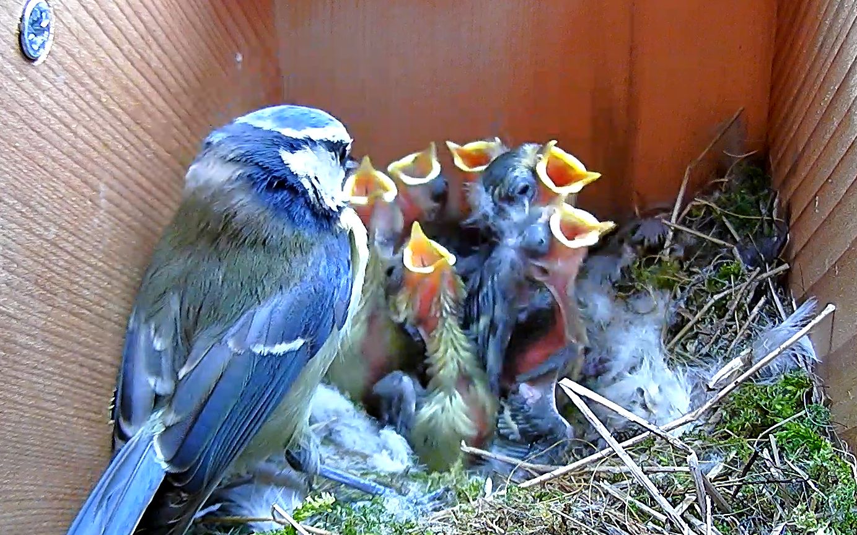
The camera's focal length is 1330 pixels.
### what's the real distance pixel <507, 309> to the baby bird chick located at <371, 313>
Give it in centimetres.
Approximately 3.0 cm.

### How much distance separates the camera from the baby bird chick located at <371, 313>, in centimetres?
Approximately 29.3 cm.

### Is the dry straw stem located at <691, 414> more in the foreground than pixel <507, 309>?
Yes.

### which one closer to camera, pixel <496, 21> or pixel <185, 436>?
Pixel <185, 436>.

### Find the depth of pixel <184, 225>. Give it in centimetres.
Approximately 26.5 cm.

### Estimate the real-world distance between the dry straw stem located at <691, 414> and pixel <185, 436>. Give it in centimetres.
Approximately 9.3 cm.

